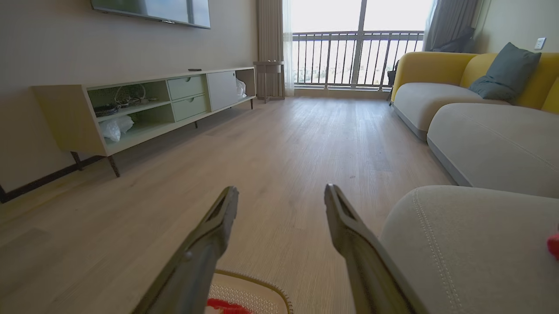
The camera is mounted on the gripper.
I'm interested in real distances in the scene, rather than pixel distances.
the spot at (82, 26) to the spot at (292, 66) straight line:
262 cm
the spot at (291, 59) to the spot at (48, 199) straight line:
310 cm
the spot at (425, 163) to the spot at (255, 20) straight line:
303 cm
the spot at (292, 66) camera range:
332 cm
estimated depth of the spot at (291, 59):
327 cm
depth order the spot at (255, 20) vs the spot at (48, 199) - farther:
the spot at (255, 20)
